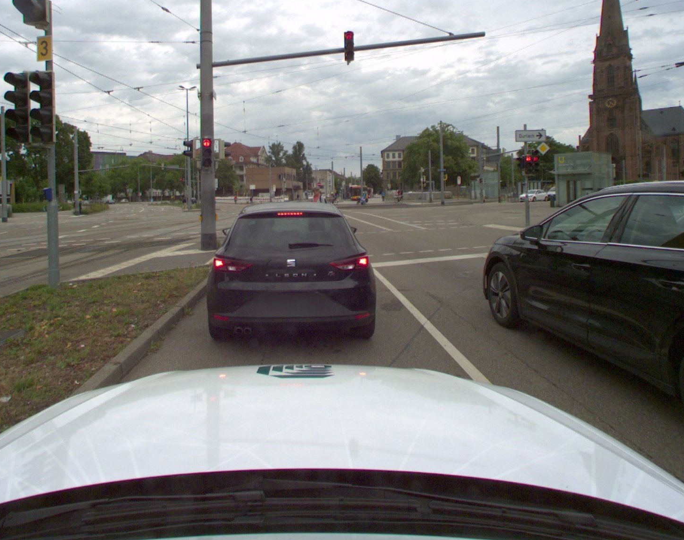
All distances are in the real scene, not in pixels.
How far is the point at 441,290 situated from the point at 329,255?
3.60m

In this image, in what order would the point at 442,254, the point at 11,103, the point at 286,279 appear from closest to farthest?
the point at 286,279
the point at 11,103
the point at 442,254

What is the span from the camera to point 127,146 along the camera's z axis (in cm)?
3067

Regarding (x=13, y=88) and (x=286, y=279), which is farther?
(x=13, y=88)

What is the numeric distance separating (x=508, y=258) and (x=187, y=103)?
52.0 metres

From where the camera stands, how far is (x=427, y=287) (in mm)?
7793

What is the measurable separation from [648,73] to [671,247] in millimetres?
21088

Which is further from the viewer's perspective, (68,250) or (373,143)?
(373,143)

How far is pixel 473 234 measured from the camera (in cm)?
1839

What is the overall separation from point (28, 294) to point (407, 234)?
555 inches

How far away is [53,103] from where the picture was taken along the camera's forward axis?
6.13m

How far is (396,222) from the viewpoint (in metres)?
25.2

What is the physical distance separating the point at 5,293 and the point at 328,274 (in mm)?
6072

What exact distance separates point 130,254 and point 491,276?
10072 mm

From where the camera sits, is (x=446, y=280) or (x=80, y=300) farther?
(x=446, y=280)

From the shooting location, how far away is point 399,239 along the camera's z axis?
16323mm

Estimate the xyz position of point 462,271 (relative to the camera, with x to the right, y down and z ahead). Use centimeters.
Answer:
(232, -4, 957)

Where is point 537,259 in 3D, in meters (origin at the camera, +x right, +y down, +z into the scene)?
(1.90, -0.14, 4.84)

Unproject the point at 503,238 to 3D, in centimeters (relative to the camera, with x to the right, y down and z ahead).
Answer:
(183, -40, 555)

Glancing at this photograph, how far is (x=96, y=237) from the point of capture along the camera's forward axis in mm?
18677

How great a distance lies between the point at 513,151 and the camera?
51104mm

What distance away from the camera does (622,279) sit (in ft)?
12.2

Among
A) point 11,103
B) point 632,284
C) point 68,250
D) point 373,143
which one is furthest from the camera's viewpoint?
point 373,143
